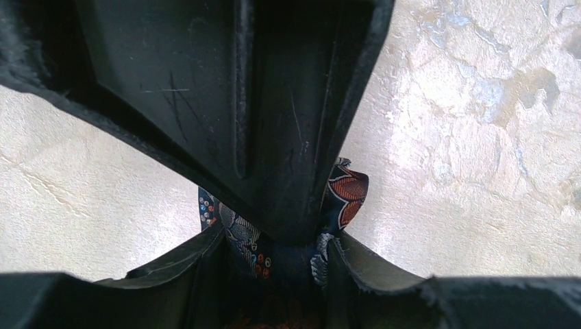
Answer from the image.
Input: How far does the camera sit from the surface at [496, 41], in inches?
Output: 6.0 in
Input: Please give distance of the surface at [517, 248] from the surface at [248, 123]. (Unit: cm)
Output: 17.3 cm
